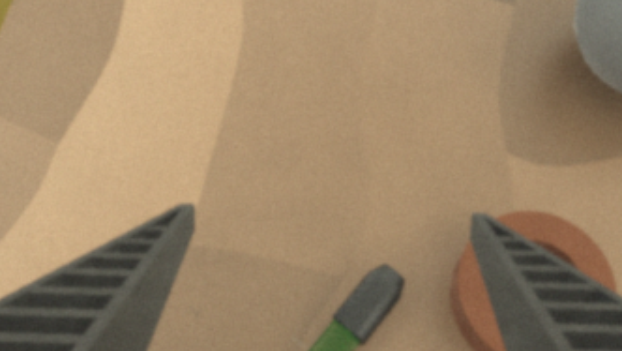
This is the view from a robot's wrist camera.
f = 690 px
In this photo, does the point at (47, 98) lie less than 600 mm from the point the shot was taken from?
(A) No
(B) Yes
(B)
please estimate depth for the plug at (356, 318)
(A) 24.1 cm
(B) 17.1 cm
(A)
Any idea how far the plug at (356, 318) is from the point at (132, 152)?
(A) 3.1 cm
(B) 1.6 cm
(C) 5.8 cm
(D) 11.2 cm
(D)
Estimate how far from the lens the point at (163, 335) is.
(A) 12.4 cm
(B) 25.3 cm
(B)
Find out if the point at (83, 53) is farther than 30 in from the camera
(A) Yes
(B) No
(B)
